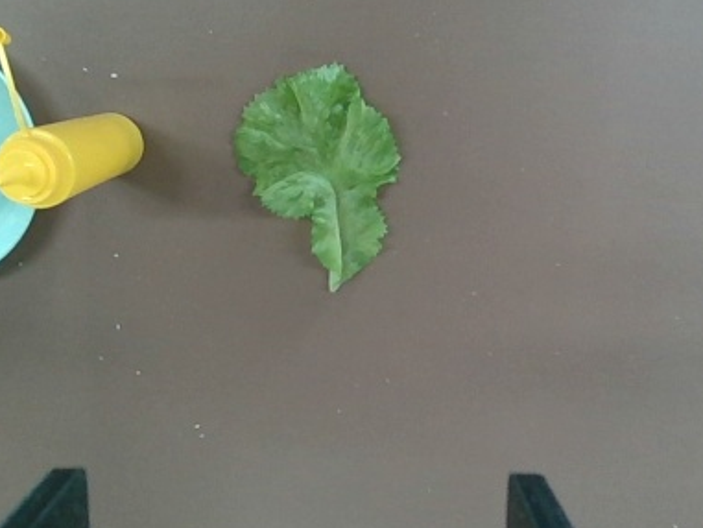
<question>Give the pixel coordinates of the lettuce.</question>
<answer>(320, 163)</answer>
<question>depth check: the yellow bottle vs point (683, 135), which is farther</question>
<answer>point (683, 135)</answer>
